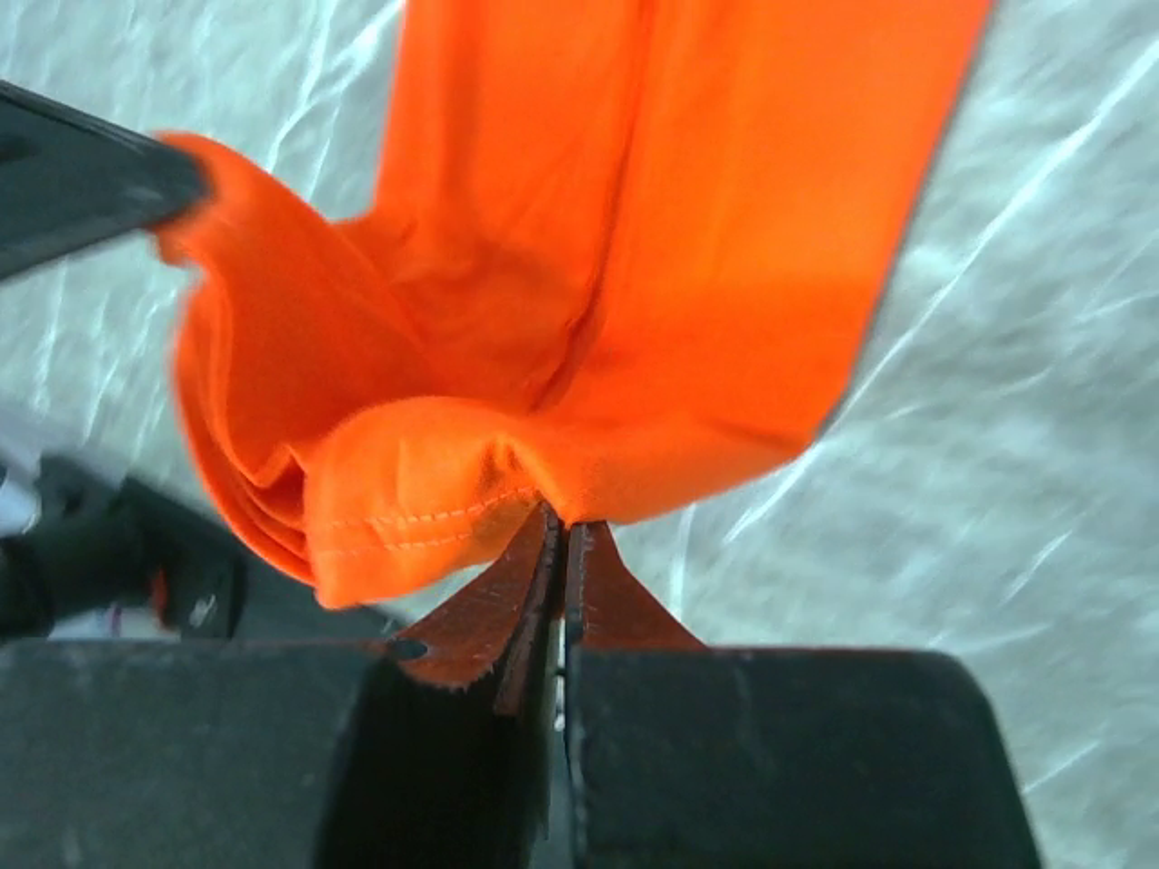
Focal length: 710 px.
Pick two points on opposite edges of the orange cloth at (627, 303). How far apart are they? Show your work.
Physical size ≈ 19.9 cm
Endpoints: (191, 303), (875, 303)
Apparent size = 875 - 191 = 684 px
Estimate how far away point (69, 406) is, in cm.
47.0
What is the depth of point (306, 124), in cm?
33.2
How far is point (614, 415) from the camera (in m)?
0.249
